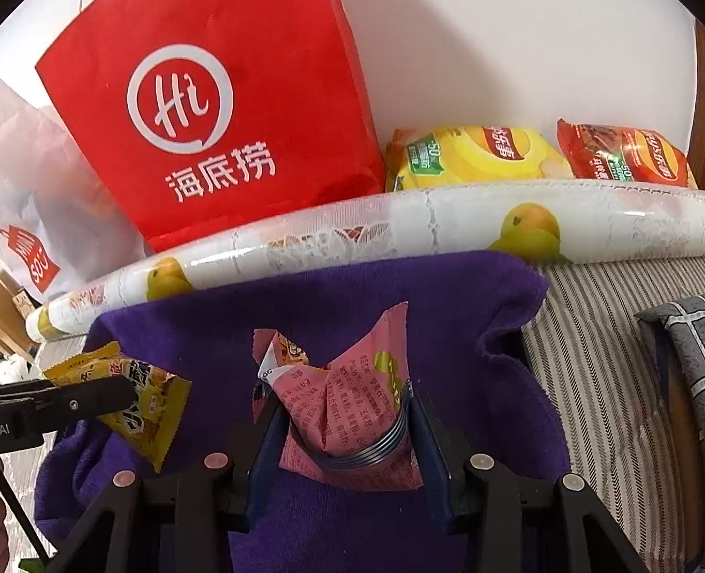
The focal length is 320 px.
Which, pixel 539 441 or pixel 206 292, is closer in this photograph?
pixel 539 441

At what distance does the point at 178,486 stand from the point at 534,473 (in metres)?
0.12

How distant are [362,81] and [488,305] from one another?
0.19 metres

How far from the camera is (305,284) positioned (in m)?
0.19

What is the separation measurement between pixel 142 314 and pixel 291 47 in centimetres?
22.2

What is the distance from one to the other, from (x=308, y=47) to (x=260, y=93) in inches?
1.63

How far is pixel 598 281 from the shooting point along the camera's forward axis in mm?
185

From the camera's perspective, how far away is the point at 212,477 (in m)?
0.06

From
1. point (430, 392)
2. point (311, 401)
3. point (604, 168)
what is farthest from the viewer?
point (604, 168)

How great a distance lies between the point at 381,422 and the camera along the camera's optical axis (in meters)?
0.09

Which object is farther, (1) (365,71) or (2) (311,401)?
(1) (365,71)

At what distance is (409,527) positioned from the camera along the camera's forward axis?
112mm

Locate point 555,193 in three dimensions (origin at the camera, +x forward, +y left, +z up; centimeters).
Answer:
(16.4, -12.6, 6.2)

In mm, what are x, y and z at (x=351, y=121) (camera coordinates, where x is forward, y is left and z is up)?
(184, 0, 106)

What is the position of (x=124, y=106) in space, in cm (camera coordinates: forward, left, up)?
(15.7, 16.0, 13.5)

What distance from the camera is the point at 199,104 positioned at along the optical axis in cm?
16.6

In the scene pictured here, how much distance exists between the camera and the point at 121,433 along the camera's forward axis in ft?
0.45

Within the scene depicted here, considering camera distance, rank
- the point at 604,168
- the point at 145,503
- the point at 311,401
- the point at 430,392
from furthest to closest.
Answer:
the point at 604,168, the point at 430,392, the point at 311,401, the point at 145,503

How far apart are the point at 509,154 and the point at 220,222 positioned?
0.24 m

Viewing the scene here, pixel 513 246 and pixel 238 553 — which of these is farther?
pixel 513 246

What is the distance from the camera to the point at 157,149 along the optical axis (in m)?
0.19

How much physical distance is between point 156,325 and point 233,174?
131 mm

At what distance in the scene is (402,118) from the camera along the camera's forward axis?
0.951 ft
